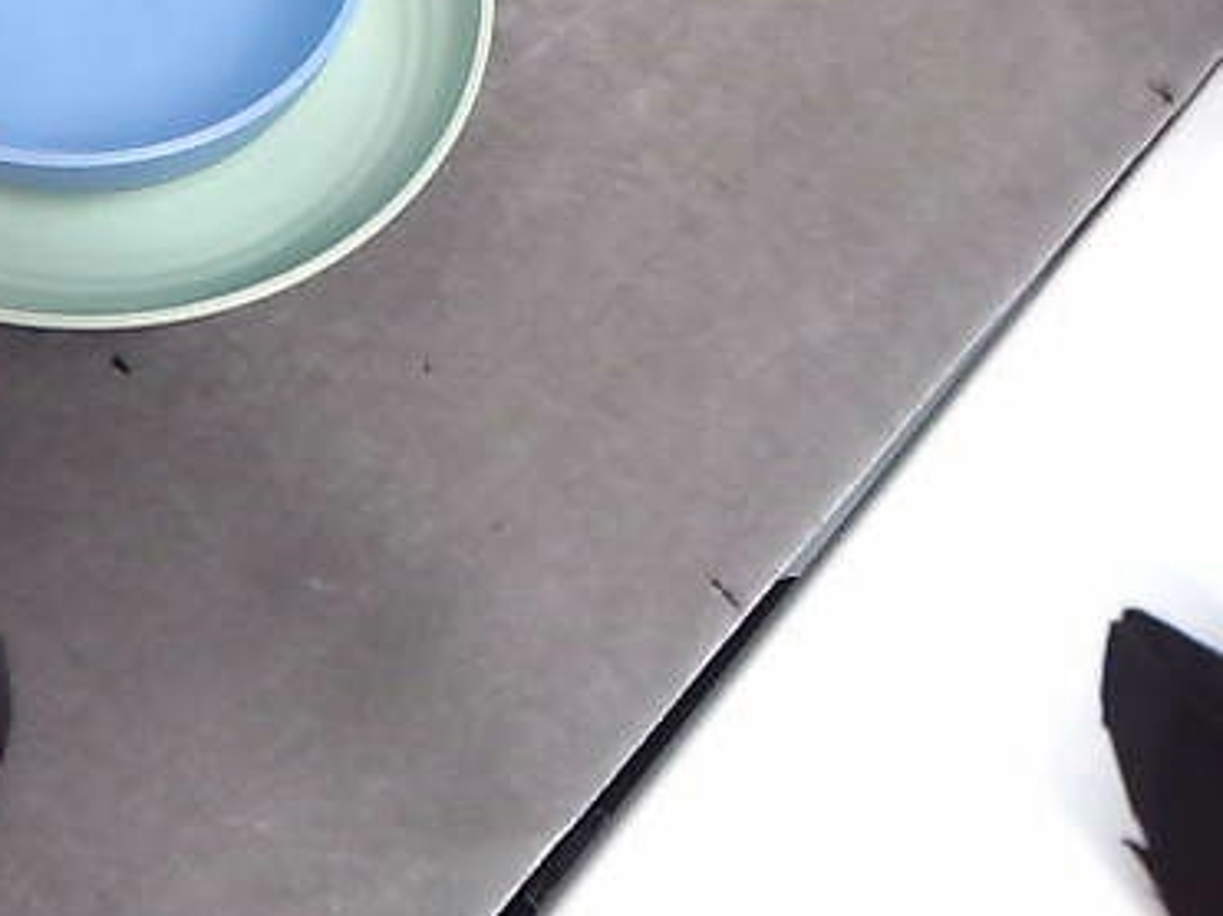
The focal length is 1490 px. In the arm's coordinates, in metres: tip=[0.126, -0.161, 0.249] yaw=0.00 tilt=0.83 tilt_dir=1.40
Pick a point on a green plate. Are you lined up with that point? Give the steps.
Green plate: pixel (202, 242)
Spot straight below the gripper: (383, 902)
Gap right in the picture: about -0.053 m
Gap up in the picture: about 0.150 m
Picture right, in the arm's axes = (cos(yaw), sin(yaw)) = (cos(0.00), sin(0.00)) = (1.000, 0.000)
Picture up, in the arm's axes = (-sin(yaw), cos(yaw)) = (0.000, 1.000)
Move = gap right * picture right + gap up * picture up = -0.053 * (1.000, 0.000) + 0.150 * (0.000, 1.000) = (-0.053, 0.150) m
New position = tip + move = (0.126, -0.161) + (-0.053, 0.150) = (0.073, -0.011) m
Length of the move = sqrt((-0.053)^2 + 0.150^2) = 0.159 m
Lined up (within 0.02 m)? 0.159 >= 0.02, so no
